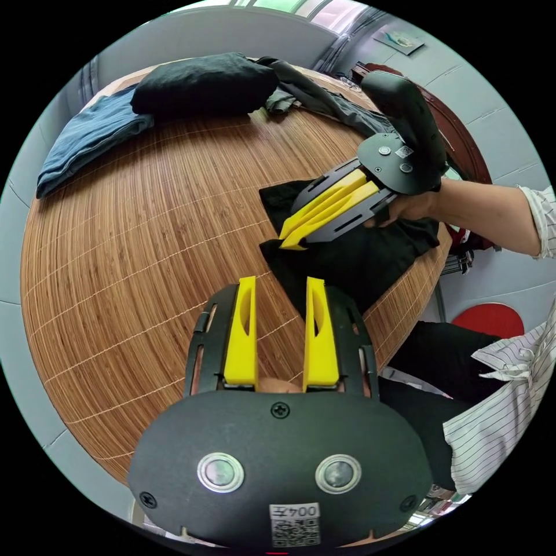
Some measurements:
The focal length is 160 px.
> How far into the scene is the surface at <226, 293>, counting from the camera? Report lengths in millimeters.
roughly 101 mm
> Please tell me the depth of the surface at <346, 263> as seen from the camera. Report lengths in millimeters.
roughly 200 mm
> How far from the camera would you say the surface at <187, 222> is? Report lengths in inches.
roughly 5.8 in
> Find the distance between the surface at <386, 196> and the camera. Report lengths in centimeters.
roughly 9.8 cm
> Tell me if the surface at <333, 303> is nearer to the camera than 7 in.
yes
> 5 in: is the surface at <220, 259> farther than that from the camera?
yes
